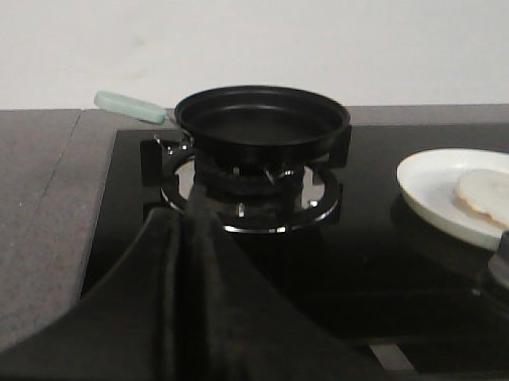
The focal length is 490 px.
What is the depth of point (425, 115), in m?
0.737
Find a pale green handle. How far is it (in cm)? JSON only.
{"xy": [114, 103], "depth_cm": 41.6}
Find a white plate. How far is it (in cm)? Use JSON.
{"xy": [430, 173], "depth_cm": 52.3}
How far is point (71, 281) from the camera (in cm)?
37.8
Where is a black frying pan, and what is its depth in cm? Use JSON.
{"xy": [244, 124], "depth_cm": 52.5}
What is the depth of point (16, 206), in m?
0.482
